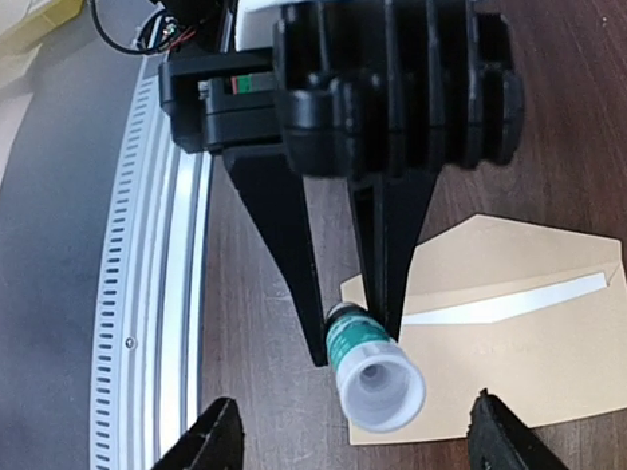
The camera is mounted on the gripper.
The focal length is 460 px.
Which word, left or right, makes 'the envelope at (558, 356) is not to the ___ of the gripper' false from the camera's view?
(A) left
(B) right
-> (B)
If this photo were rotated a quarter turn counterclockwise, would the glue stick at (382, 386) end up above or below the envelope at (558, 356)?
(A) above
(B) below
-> (B)
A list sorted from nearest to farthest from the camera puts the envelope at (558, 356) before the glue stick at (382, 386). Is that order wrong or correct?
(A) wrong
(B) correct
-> (A)
